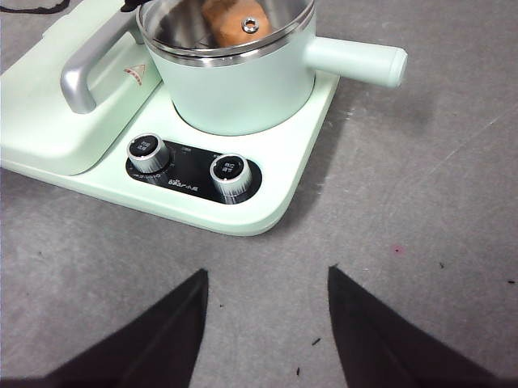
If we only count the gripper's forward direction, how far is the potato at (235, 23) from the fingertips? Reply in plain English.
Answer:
Still 24.4 cm.
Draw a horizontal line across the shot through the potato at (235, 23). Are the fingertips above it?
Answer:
No.
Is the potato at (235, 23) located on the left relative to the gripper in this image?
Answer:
Yes
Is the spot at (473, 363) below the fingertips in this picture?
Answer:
Yes.
